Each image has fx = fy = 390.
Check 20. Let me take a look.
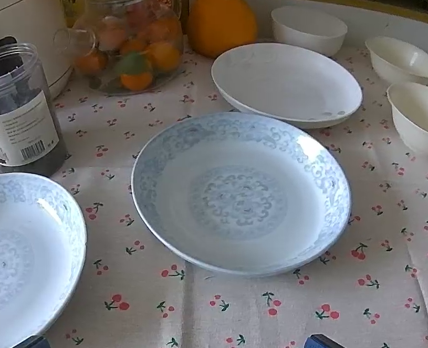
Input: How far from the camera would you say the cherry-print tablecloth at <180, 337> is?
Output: 0.246 metres
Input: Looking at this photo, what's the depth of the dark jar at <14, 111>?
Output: 0.296 metres
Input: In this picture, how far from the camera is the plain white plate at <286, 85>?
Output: 0.483 metres
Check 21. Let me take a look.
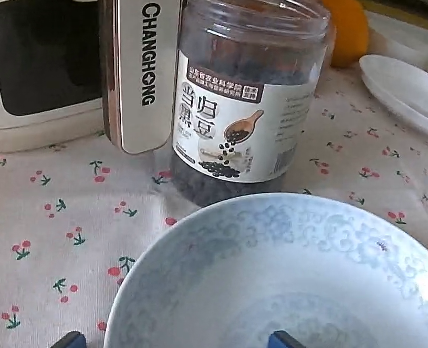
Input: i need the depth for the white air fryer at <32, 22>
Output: 0.190 metres
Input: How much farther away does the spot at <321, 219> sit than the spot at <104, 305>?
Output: 0.030 metres
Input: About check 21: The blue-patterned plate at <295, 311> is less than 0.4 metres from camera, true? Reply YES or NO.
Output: YES
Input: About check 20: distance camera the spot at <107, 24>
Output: 0.408 metres
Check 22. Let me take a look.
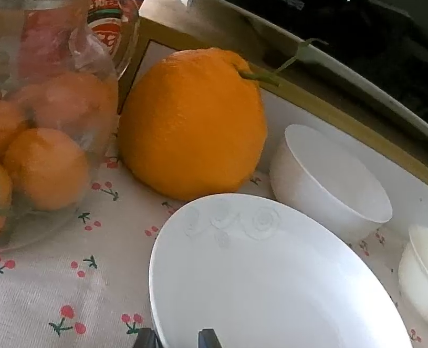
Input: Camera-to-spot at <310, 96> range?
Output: 0.335 metres
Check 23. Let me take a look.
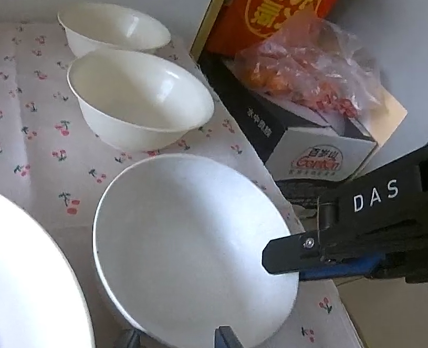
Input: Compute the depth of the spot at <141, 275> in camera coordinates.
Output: 0.186 metres
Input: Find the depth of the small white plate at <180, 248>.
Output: 0.211 metres
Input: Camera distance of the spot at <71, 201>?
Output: 0.244 metres
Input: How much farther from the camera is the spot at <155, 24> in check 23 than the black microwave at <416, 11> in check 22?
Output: 0.158 metres
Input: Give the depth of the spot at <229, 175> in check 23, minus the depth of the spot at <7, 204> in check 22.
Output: 0.070 metres
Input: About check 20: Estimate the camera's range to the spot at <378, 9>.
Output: 0.560 metres
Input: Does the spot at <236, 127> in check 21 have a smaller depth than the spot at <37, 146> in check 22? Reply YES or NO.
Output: NO
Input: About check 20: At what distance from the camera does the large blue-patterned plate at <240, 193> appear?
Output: 0.336 metres
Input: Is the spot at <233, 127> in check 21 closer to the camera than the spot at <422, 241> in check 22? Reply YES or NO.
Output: YES
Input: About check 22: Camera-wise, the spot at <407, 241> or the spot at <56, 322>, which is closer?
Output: the spot at <56, 322>
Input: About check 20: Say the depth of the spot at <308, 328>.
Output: 0.255 metres
